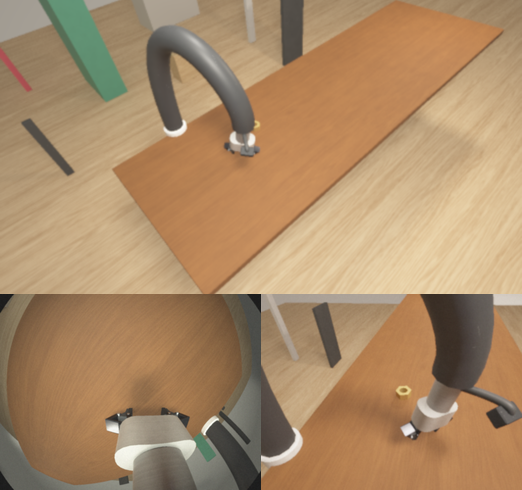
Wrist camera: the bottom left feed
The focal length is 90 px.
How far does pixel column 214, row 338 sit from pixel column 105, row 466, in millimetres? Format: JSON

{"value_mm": 530}

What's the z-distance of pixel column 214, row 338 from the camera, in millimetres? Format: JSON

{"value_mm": 125}

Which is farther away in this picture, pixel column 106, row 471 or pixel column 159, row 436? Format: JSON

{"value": "pixel column 106, row 471"}

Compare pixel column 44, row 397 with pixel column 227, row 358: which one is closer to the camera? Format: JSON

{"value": "pixel column 44, row 397"}

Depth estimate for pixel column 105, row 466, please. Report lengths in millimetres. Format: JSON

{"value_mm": 287}

